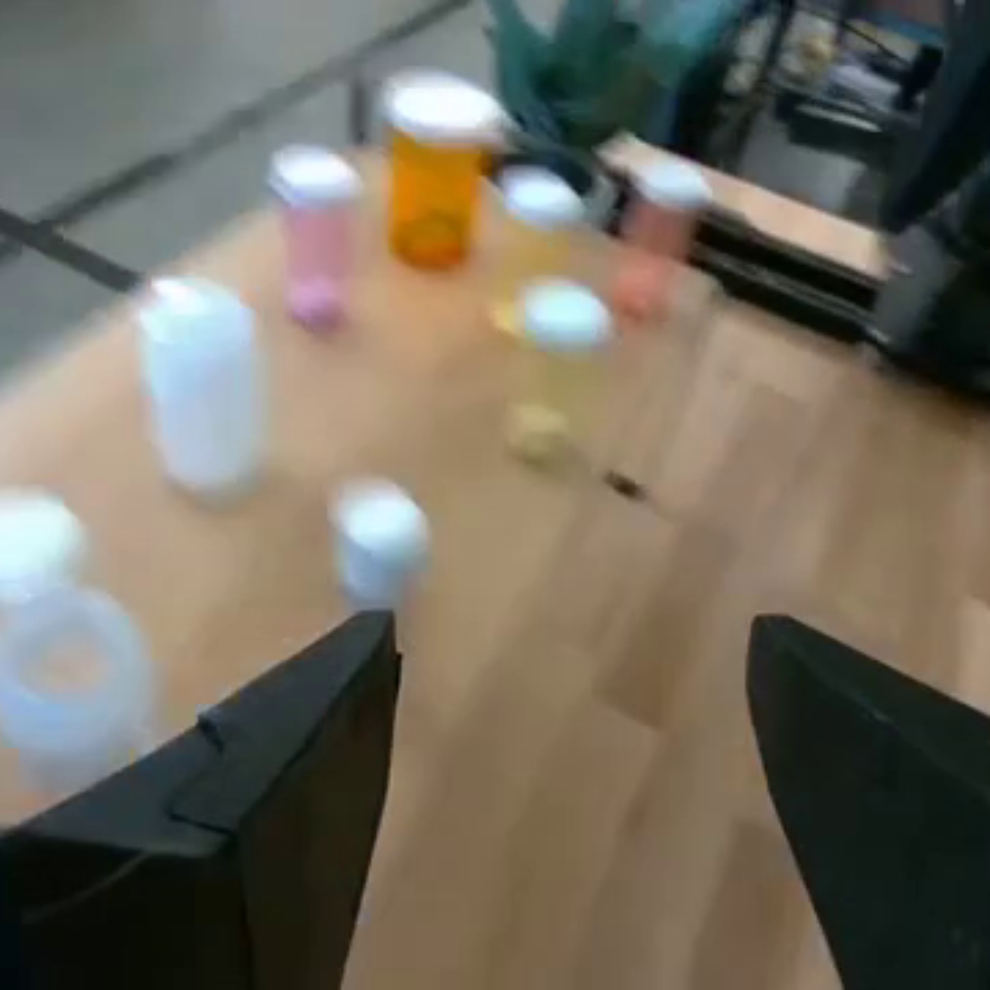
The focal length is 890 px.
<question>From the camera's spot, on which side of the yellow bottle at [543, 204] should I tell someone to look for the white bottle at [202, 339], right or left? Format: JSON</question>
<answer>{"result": "left"}</answer>
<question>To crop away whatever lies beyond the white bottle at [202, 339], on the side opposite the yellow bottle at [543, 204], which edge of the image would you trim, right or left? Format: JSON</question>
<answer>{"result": "left"}</answer>
